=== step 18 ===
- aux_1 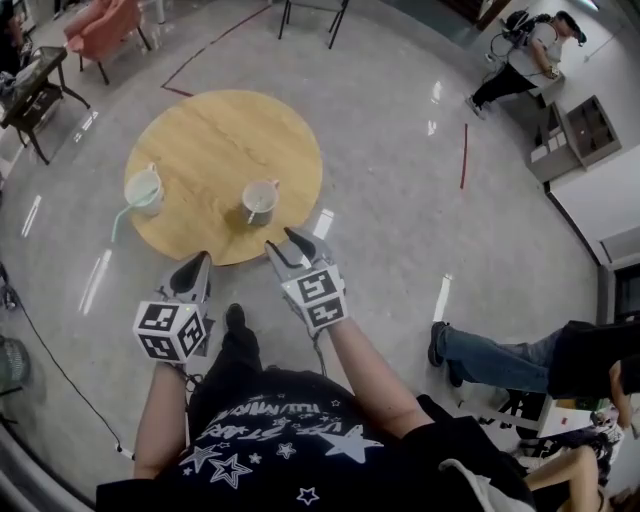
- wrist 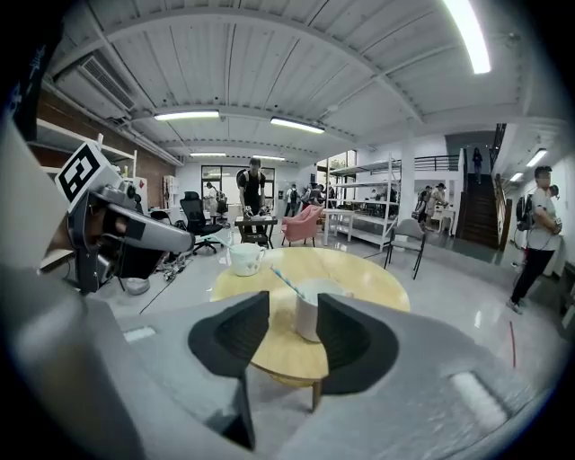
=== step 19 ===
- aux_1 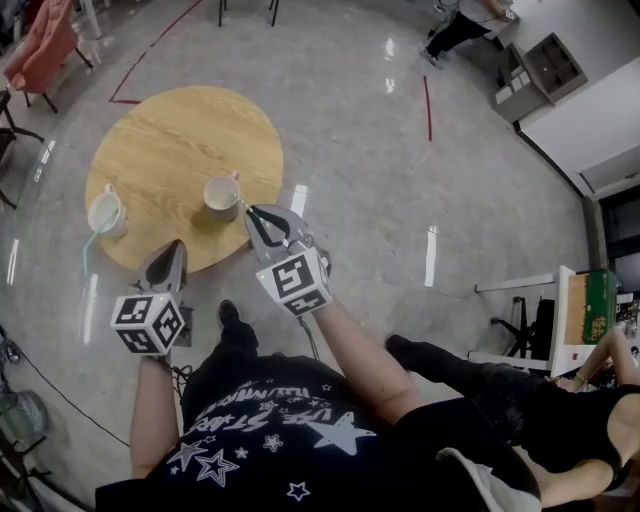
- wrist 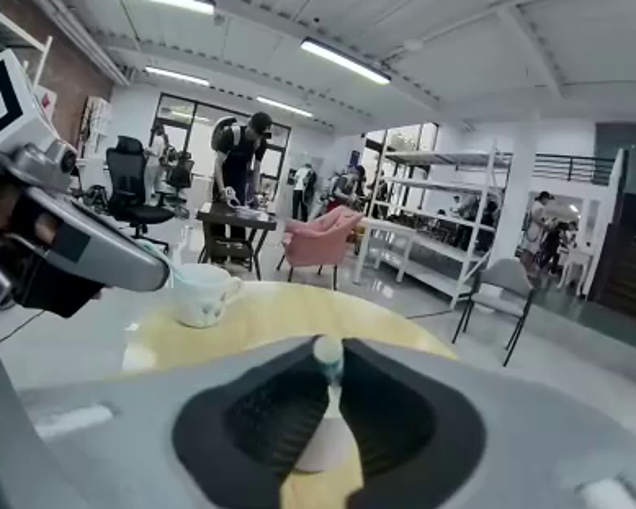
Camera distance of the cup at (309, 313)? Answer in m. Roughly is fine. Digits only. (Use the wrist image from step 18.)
0.2
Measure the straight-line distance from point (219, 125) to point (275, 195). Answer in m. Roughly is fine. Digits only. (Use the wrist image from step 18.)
3.2
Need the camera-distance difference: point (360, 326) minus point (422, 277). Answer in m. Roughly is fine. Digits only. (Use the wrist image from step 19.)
-2.6
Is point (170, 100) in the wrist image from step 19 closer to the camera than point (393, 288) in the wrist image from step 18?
No
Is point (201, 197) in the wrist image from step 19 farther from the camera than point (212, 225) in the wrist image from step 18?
Yes
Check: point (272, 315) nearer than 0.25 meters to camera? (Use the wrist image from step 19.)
No
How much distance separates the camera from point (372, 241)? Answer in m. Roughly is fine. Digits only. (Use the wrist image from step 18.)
2.7
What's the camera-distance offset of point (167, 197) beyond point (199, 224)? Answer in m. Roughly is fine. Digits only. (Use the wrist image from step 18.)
1.5
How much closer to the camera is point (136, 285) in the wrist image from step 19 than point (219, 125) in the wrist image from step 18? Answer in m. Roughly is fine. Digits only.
2.6
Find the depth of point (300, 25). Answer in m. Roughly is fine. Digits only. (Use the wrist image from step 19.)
2.1
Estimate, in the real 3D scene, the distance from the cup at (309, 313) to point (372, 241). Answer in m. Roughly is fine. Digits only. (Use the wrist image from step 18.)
3.1
